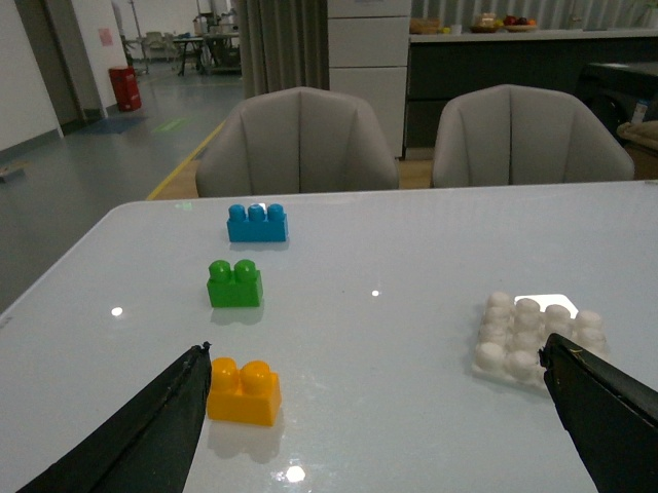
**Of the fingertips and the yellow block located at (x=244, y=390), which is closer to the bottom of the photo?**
the yellow block located at (x=244, y=390)

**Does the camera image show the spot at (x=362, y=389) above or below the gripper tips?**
below

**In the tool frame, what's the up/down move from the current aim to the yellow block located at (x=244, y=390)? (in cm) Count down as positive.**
+22.0

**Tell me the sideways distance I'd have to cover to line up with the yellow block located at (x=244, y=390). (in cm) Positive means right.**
-8.4

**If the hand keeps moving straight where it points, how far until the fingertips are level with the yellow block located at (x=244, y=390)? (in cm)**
17.8

